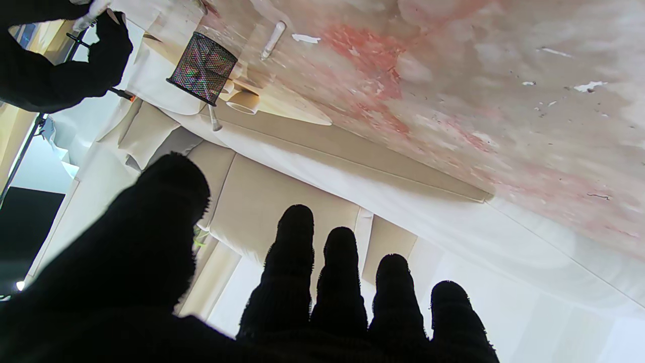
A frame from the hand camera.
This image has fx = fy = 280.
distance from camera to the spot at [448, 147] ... 0.35 m
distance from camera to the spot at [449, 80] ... 0.20 m
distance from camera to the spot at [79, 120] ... 1.44 m
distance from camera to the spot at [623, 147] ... 0.16 m
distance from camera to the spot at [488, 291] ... 0.46 m
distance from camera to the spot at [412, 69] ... 0.21 m
